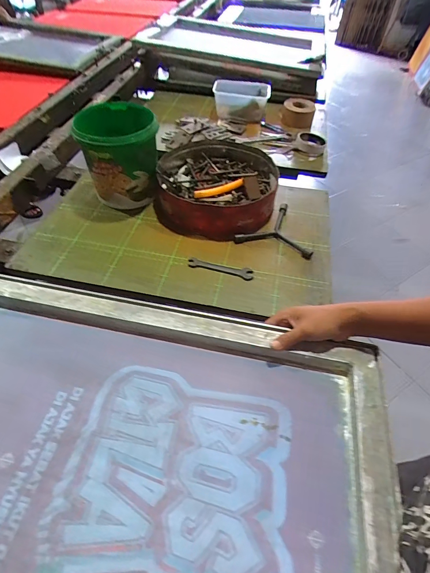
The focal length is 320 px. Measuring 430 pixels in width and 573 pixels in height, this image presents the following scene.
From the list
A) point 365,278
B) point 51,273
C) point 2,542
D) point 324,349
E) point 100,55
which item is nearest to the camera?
point 2,542

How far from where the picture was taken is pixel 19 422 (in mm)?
418

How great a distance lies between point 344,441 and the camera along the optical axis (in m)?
0.41

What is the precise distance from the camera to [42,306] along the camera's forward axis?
0.52 metres

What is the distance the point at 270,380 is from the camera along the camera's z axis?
467mm

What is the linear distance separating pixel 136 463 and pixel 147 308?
21.7 centimetres

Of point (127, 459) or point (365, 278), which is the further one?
point (365, 278)

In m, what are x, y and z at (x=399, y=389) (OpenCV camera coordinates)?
(0.824, 0.463, 1.445)

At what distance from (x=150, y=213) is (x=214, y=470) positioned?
0.52 meters

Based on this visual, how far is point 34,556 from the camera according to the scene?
337mm

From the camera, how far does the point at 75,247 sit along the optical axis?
63.1cm

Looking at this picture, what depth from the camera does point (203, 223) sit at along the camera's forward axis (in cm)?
64.6

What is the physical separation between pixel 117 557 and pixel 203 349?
0.26 meters

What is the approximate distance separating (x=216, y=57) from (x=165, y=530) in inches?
48.09

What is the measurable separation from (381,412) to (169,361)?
295 millimetres

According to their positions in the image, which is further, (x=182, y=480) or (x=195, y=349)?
(x=195, y=349)

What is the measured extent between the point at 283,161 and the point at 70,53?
1.17 meters

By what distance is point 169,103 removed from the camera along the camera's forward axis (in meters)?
1.04

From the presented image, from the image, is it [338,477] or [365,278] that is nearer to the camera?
[338,477]

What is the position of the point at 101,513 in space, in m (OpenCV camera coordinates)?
(-0.127, 0.254, 0.361)

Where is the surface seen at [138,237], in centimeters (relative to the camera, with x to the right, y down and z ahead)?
(-15.5, -9.9, 65.1)

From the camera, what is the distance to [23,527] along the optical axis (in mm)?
352

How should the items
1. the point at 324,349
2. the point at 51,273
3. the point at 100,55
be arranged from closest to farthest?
the point at 324,349, the point at 51,273, the point at 100,55
